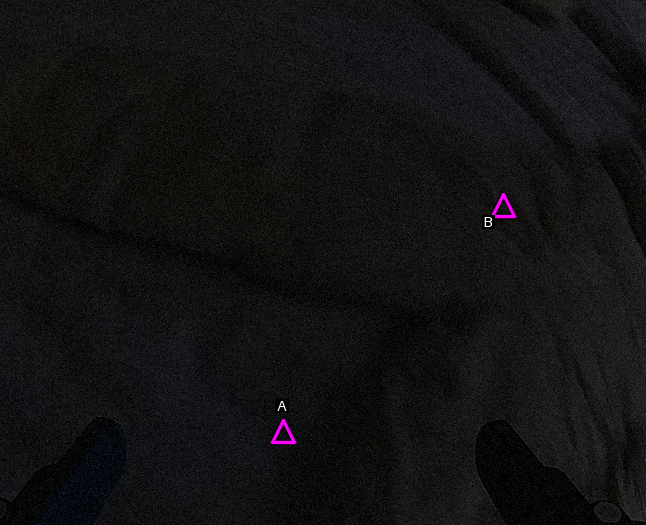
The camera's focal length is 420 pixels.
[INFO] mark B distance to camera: 10 inches
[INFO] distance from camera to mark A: 7 inches
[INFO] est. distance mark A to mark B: 8 inches
